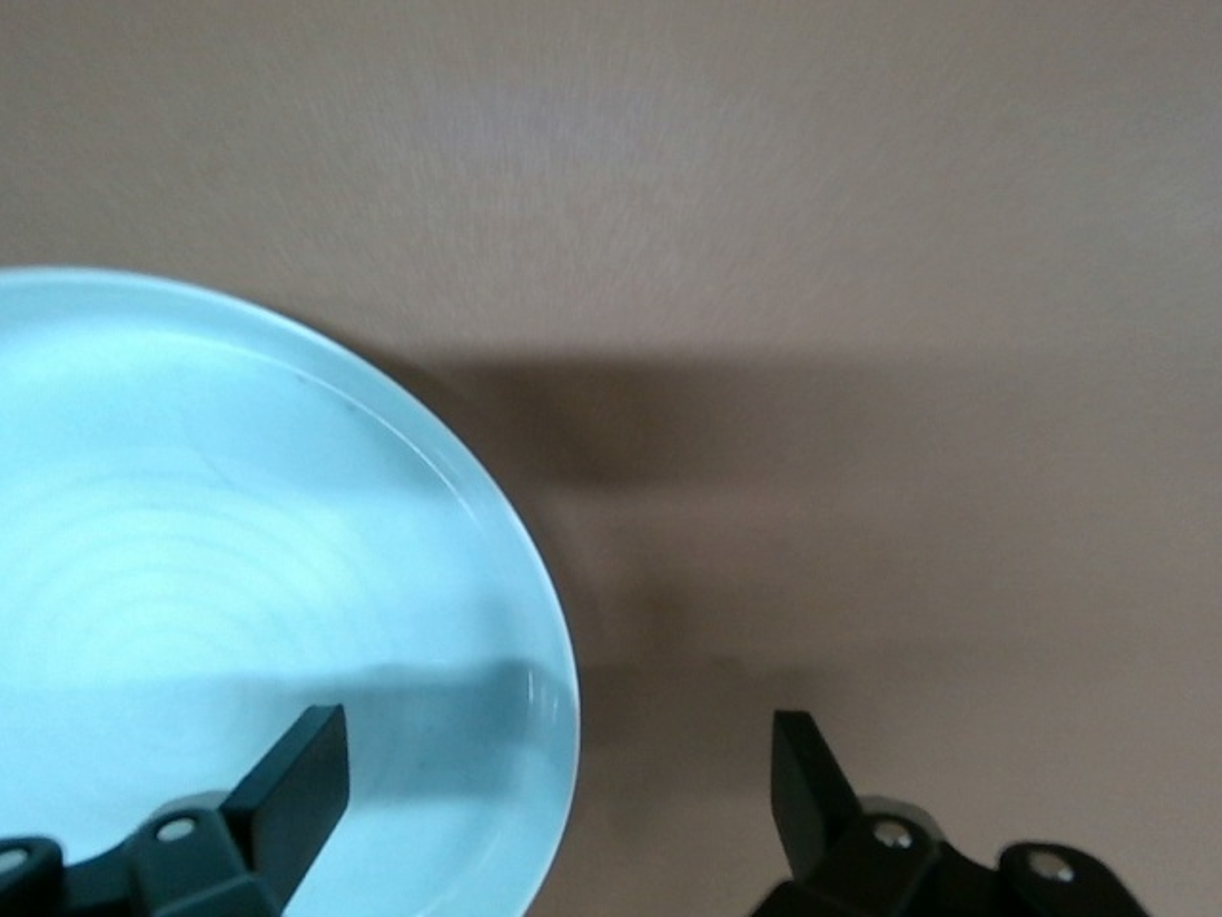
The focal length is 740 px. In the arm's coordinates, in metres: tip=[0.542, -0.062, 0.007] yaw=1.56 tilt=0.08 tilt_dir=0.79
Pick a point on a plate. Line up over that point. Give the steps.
Plate: at (230, 574)
Where the gripper would land: (567, 721)
Error right in the picture ~ -0.072 m
Error up in the picture ~ 0.035 m
Picture right, in the arm's axes = (cos(yaw), sin(yaw)) = (cos(1.56), sin(1.56)) = (0.011, 1.000)
Picture up, in the arm's axes = (-sin(yaw), cos(yaw)) = (-1.000, 0.011)
Move = error right * picture right + error up * picture up = -0.072 * (0.011, 1.000) + 0.035 * (-1.000, 0.011) = (-0.036, -0.072) m
New position = tip + move = (0.542, -0.062) + (-0.036, -0.072) = (0.506, -0.134) m
Distance to move = sqrt((-0.036)**2 + (-0.072)**2) = 0.080 m
Lined up before the move (within 0.02 m)? 0.080 >= 0.02, so no
